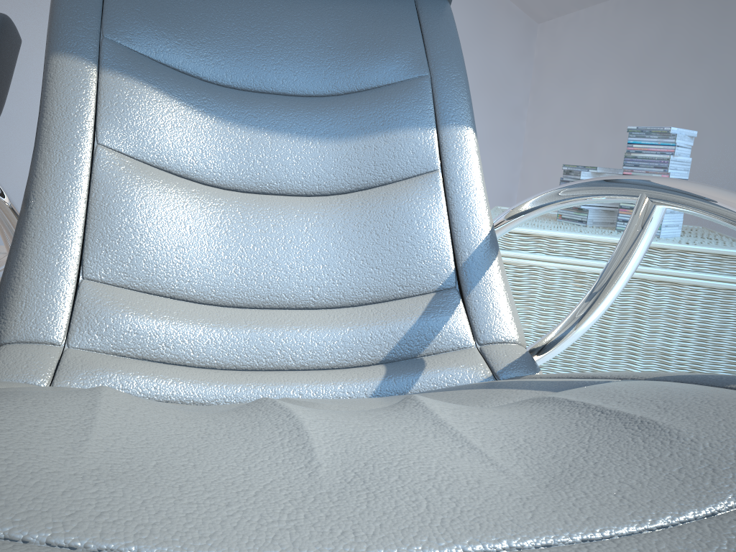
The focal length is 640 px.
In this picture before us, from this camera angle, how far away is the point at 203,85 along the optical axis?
102 cm

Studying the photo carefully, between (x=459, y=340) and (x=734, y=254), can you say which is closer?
(x=459, y=340)

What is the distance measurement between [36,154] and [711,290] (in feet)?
4.93

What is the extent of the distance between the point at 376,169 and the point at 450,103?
18cm

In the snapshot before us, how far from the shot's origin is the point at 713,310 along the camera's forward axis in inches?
62.4

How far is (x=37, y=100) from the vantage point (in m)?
3.24

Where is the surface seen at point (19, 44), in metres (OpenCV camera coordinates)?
(-0.96, -0.63, 1.75)

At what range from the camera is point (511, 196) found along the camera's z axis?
401cm

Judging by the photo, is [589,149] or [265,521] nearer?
[265,521]

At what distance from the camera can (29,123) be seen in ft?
10.7

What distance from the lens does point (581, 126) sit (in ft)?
11.0

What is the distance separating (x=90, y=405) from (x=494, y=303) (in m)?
0.65

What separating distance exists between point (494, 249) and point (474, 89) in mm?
3058

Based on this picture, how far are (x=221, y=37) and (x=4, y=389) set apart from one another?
2.50 feet

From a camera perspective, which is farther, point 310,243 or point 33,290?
point 310,243

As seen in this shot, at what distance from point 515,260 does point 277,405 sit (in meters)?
1.33

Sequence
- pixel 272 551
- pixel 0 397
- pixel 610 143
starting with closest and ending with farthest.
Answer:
pixel 272 551 < pixel 0 397 < pixel 610 143

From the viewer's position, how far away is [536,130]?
12.5ft

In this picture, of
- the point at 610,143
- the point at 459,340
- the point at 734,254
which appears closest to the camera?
the point at 459,340

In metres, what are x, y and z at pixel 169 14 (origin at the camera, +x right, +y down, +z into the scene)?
(-0.33, -0.43, 1.05)

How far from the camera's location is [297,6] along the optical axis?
1.16 metres

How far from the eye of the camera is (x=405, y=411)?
452 mm

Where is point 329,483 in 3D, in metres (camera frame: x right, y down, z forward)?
(-0.02, 0.10, 0.32)
